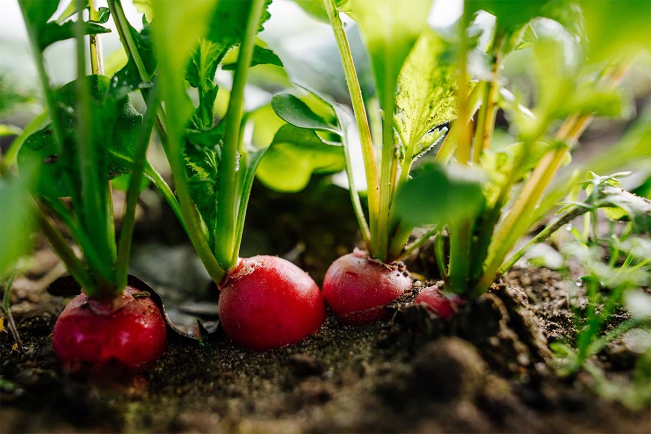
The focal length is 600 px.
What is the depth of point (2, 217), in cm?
12.7
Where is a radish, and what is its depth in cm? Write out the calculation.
Position in the image: (109, 332)
Opposite edges: (52, 338), (165, 326)
Span in pixels = √((165 - 52)² + (338 - 326)²) = 114 px
Physical span ≈ 3.1 cm
Distance from the camera = focal length × physical span / span in pixels = 600 × 3.1 / 114 = 16.3 cm
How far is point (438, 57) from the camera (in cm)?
15.5
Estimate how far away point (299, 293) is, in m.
0.182
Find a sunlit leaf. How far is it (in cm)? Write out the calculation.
Position in the image: (425, 91)
Opposite edges: (414, 153), (434, 34)
Span in pixels = √((434 - 414)² + (153 - 34)²) = 121 px
Physical span ≈ 3.4 cm
Distance from the camera = focal length × physical span / span in pixels = 600 × 3.4 / 121 = 16.9 cm
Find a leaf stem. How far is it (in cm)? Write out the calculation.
Position in the image: (135, 191)
Opposite edges: (117, 289), (154, 86)
Span in pixels = √((154 - 117)² + (289 - 86)²) = 206 px
Physical span ≈ 5.5 cm
Distance from the camera = focal length × physical span / span in pixels = 600 × 5.5 / 206 = 16.0 cm
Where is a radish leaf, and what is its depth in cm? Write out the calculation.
Position in the image: (107, 138)
Opposite edges: (39, 176), (132, 105)
Span in pixels = √((132 - 39)² + (176 - 105)²) = 117 px
Physical span ≈ 3.4 cm
Distance from the camera = focal length × physical span / span in pixels = 600 × 3.4 / 117 = 17.4 cm
